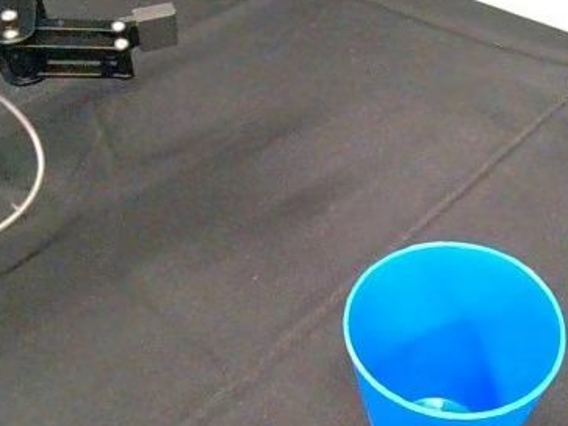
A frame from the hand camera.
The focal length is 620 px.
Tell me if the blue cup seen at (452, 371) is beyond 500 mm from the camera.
no
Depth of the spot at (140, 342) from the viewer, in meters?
0.287 m
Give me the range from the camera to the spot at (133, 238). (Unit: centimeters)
33.9 cm
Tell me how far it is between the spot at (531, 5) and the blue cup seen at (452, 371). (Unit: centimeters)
57.9 cm
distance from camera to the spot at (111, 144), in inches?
16.0 in
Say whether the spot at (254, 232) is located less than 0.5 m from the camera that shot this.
yes
